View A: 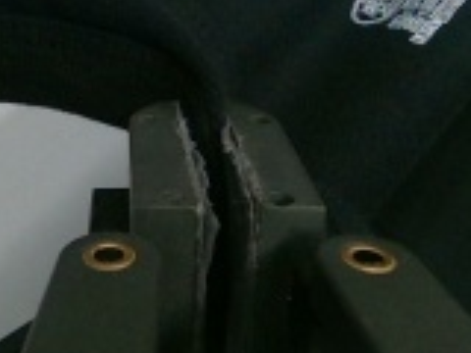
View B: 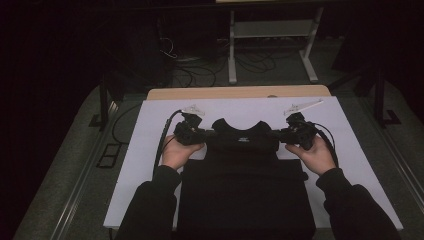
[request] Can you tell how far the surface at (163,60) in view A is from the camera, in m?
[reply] around 0.104 metres
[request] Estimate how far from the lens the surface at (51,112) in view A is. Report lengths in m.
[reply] around 0.220 metres
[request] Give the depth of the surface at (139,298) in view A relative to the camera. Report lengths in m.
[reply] around 0.065 metres
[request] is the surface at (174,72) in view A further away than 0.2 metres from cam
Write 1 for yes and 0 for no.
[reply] 0
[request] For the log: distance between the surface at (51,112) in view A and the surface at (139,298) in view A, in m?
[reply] around 0.168 metres
